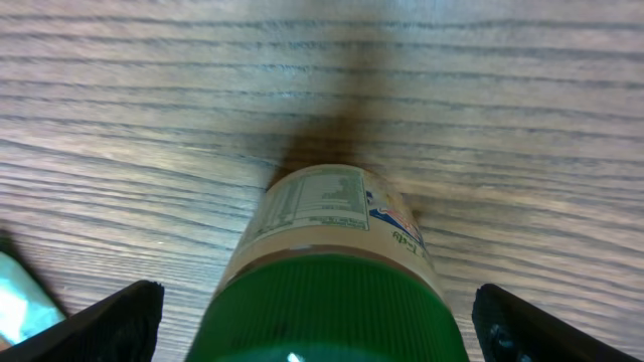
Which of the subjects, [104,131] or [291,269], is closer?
[291,269]

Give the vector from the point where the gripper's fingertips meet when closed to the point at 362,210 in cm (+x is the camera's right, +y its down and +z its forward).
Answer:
(1.2, -2.6, -0.3)

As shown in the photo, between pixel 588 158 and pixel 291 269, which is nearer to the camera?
pixel 291 269

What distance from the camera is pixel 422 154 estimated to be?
0.124m

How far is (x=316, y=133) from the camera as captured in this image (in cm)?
12.3

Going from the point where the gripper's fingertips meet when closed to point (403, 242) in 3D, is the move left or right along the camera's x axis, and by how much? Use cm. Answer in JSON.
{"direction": "right", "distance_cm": 2.2}

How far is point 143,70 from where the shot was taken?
118 mm

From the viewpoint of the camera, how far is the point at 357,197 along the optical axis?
9.7cm

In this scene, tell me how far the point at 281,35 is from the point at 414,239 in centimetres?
7.9

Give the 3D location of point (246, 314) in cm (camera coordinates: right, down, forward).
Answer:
(-1.4, 2.7, 6.4)

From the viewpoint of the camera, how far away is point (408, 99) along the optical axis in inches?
4.58

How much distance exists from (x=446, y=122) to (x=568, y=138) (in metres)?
0.045

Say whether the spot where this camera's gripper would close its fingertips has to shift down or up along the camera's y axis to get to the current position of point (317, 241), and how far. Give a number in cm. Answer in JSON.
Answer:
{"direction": "up", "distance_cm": 2.0}

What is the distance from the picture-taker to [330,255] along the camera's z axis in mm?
73

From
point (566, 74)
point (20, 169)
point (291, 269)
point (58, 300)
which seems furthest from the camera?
point (58, 300)

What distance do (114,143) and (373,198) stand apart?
0.105 m

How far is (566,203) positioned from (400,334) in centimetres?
10.8

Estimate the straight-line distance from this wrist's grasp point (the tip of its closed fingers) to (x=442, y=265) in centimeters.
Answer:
7.3

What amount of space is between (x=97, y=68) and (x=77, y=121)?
2.4cm

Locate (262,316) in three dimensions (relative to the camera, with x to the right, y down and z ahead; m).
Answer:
(-0.011, 0.026, 0.062)

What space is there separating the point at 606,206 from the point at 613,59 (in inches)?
2.22

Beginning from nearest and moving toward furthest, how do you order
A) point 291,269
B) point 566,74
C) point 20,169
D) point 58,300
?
point 291,269
point 566,74
point 20,169
point 58,300

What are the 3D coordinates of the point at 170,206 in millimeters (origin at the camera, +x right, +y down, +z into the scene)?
(-64, 12, 140)

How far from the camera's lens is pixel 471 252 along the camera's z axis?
0.140 m

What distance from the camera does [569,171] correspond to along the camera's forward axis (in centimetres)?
12.3

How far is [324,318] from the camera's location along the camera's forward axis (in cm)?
6.0
